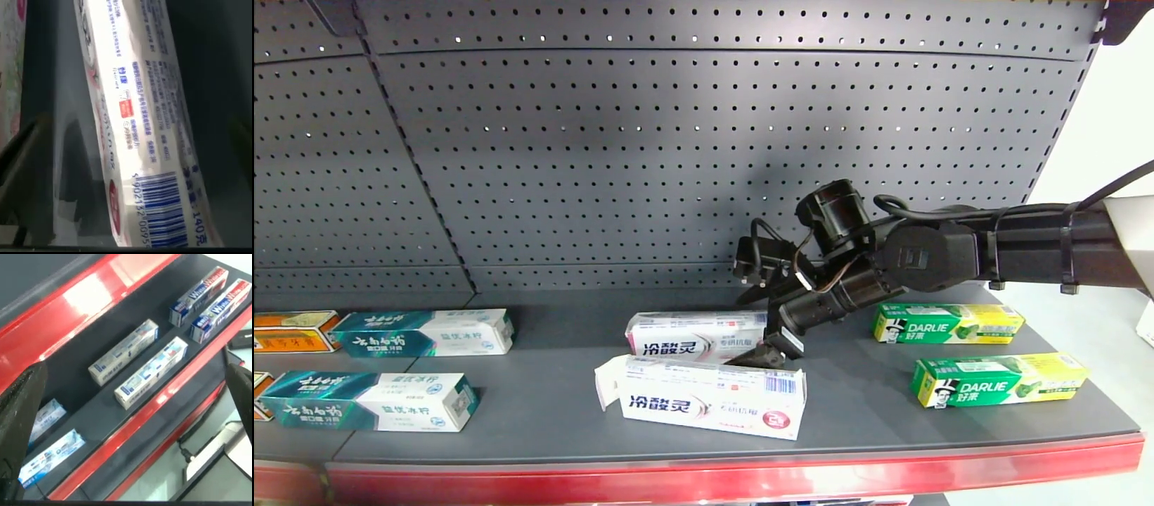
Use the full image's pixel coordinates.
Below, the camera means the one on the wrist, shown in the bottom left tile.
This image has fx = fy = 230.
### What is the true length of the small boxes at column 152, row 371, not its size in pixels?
about 23.4 centimeters

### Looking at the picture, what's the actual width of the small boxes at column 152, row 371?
about 5.2 centimeters

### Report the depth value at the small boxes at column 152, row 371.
about 56.3 centimeters

